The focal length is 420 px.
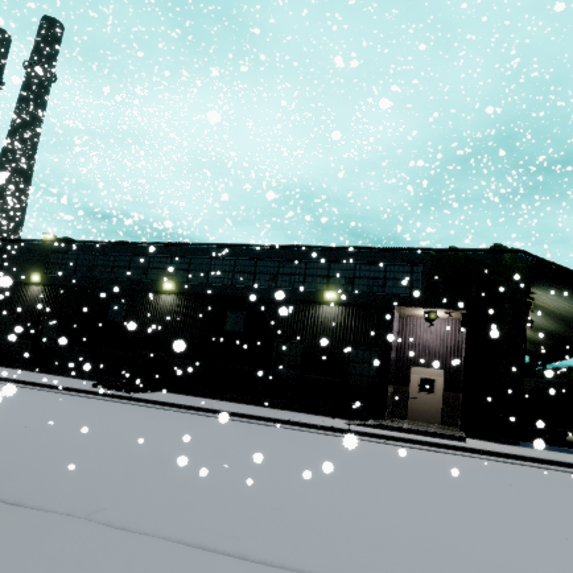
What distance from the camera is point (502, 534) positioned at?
19.3 ft

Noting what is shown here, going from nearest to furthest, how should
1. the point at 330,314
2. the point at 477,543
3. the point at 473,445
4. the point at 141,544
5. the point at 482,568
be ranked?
the point at 141,544
the point at 482,568
the point at 477,543
the point at 473,445
the point at 330,314

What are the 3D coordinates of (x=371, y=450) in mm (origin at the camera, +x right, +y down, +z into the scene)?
(2559, 4883, 12191)

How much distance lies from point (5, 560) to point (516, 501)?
8.50 m

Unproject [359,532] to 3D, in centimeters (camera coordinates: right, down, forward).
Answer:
(97, 322, 533)

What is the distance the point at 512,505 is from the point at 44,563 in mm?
7829

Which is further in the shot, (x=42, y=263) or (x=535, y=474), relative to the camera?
(x=42, y=263)

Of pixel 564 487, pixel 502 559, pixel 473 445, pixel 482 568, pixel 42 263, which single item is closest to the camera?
pixel 482 568

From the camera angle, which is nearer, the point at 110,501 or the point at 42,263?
the point at 110,501

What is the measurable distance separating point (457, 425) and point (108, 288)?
1968 cm

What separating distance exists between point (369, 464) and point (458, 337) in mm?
11170

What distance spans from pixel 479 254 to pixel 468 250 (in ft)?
1.75

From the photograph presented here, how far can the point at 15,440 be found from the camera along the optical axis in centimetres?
854

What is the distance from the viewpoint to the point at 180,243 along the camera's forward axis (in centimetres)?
2334

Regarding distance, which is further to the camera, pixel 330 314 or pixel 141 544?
pixel 330 314

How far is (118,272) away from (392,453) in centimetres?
1872

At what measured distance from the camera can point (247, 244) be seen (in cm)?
2187

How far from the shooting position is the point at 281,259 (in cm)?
2122

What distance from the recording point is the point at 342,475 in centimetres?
851

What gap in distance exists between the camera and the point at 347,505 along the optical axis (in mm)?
6536

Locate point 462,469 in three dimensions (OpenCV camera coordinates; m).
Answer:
(4.74, 4.90, 10.84)

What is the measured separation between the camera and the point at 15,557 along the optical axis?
10.9 feet

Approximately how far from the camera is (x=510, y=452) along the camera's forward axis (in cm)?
1320
